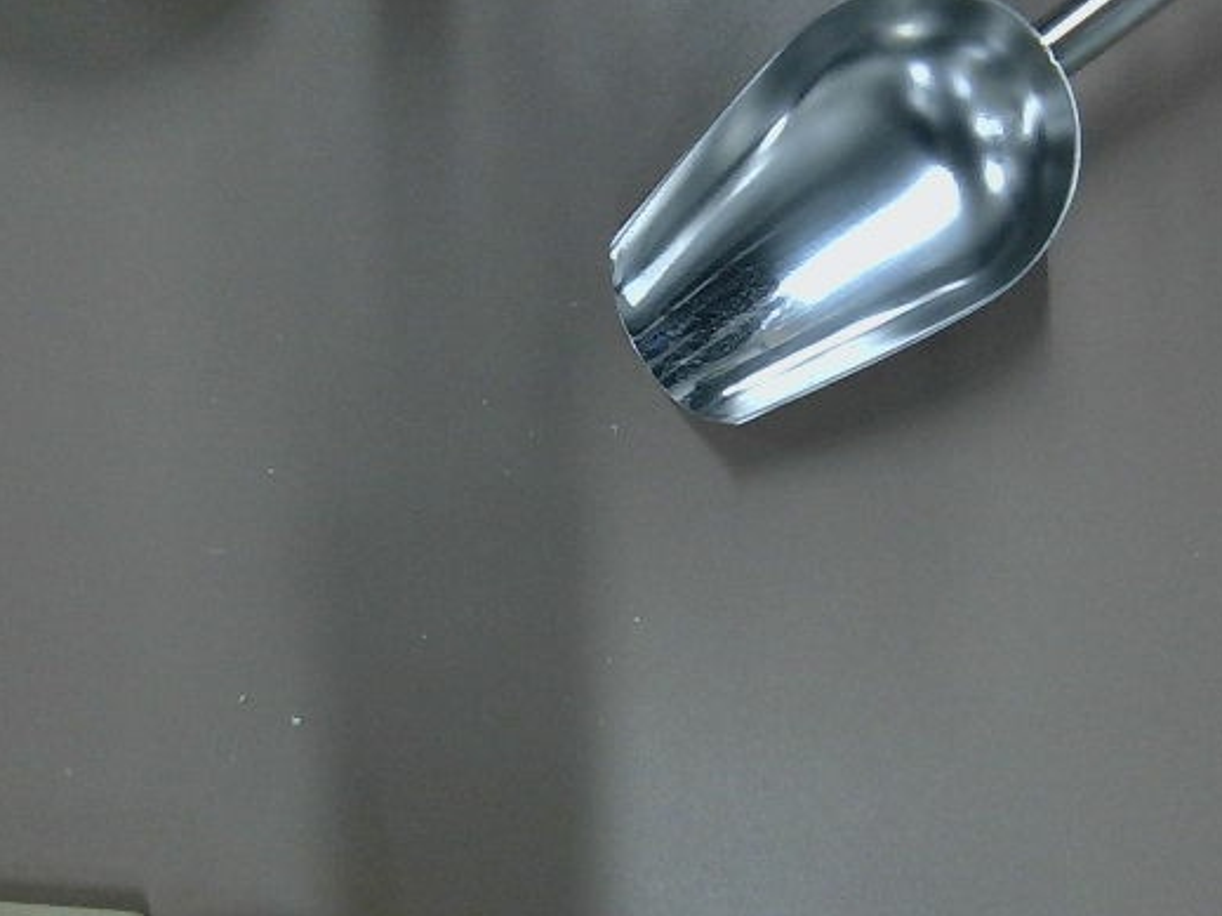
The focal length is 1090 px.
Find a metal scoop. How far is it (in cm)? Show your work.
Location: (884, 180)
Opposite edges: (812, 21), (1042, 251)
Size in the image = sqrt((1042 - 812)**2 + (251 - 21)**2) = 325 px
Actual size ~ 9.6 cm
Distance = focal length * actual size / size in the image = 1090 * 9.6 / 325 = 32.2 cm
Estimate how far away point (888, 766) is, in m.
0.359
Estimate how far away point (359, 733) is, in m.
0.366
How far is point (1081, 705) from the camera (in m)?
0.356
